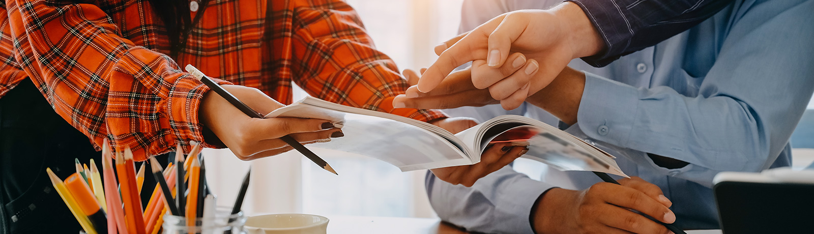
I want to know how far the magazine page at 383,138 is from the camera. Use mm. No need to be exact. 548
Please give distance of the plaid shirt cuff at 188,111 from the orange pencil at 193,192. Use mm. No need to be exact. 145
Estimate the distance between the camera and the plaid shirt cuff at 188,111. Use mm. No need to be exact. 556
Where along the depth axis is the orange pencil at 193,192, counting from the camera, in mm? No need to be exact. 438
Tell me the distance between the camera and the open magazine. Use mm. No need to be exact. 515
